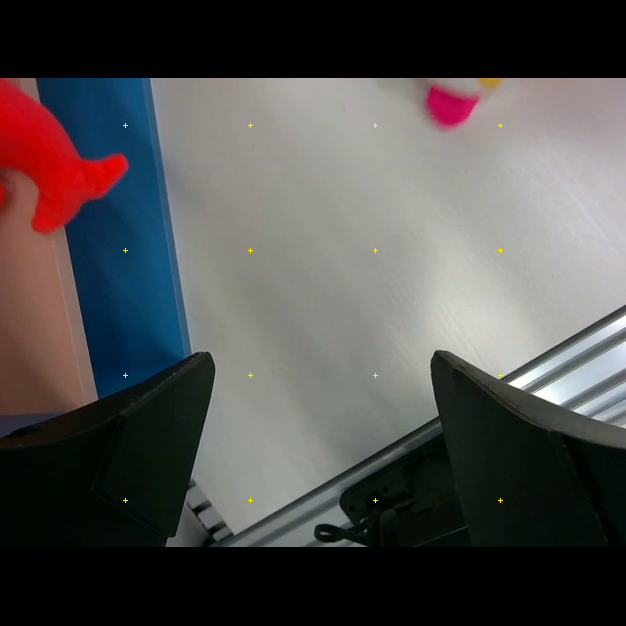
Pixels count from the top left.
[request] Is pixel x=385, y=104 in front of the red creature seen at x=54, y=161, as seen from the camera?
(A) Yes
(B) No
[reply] B
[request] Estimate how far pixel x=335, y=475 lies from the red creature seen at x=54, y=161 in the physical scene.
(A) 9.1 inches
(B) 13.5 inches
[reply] B
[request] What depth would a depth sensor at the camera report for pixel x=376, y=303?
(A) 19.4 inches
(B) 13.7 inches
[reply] B
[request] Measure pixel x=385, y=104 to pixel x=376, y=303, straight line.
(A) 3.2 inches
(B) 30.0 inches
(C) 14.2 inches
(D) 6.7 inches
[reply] D
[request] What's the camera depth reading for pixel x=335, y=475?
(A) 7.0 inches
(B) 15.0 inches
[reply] B
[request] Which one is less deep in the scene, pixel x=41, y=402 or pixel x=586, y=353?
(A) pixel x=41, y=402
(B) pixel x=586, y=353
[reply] A
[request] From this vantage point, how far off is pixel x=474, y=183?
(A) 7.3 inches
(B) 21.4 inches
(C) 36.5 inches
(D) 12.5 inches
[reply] D
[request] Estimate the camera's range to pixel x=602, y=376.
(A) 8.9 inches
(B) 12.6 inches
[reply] B
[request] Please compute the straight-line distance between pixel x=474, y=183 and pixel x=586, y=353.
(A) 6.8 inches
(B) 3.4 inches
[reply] A
